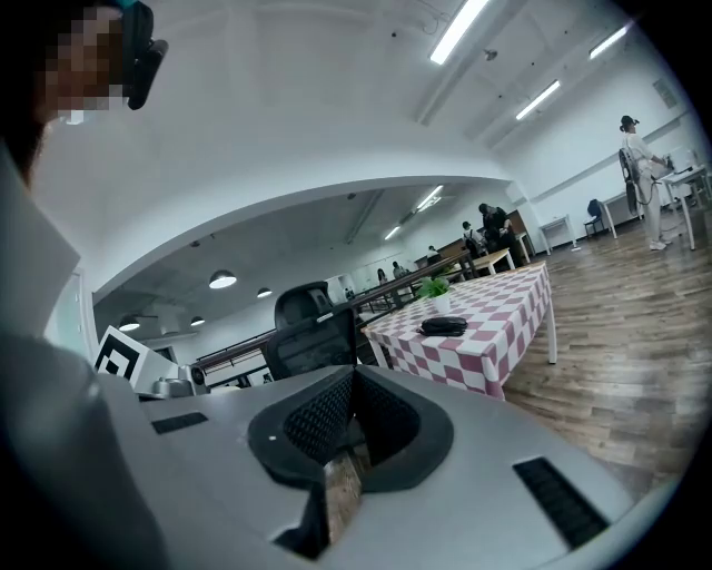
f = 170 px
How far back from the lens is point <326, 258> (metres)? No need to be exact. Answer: 5.9 metres
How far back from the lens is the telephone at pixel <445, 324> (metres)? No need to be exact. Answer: 0.6 metres
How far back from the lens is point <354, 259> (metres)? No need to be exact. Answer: 6.2 metres
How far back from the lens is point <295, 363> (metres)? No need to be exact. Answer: 0.6 metres
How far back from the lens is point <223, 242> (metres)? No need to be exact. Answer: 3.3 metres
